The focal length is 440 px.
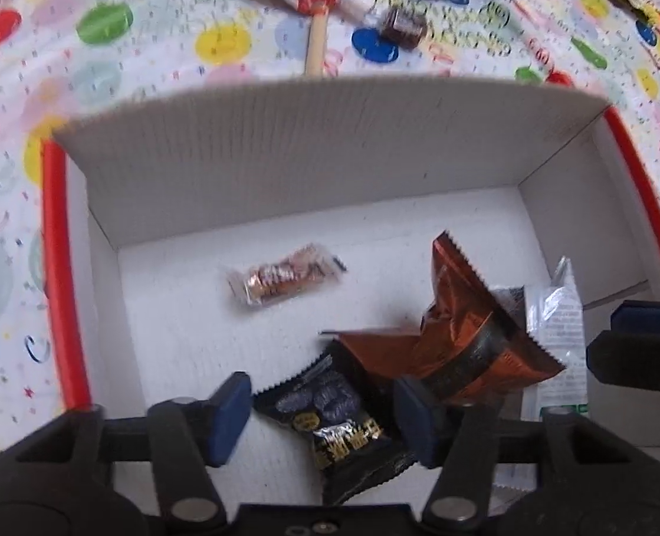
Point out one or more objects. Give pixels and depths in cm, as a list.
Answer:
- black packet (335, 422): 19.4 cm

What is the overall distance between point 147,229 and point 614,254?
266mm

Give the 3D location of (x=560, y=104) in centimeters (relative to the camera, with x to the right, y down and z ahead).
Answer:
(12.4, -8.9, 20.2)

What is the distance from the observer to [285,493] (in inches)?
8.17

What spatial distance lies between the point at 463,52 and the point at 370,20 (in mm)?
86

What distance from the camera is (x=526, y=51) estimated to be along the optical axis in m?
0.357

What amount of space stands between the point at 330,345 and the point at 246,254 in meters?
0.068

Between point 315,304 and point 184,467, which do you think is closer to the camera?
point 184,467

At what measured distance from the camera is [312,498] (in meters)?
0.211

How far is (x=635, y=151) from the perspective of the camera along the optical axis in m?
0.198

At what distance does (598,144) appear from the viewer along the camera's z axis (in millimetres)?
220

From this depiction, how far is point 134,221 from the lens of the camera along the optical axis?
0.201m

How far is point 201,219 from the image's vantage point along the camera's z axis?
22.2 centimetres

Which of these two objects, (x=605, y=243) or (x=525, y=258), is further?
(x=525, y=258)

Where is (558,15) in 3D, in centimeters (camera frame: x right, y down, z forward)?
(27.7, -30.8, 41.5)

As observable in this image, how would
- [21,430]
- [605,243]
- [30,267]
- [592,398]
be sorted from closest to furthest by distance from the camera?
[21,430] → [30,267] → [605,243] → [592,398]

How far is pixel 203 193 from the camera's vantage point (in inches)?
7.84

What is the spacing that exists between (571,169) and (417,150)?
0.369 feet
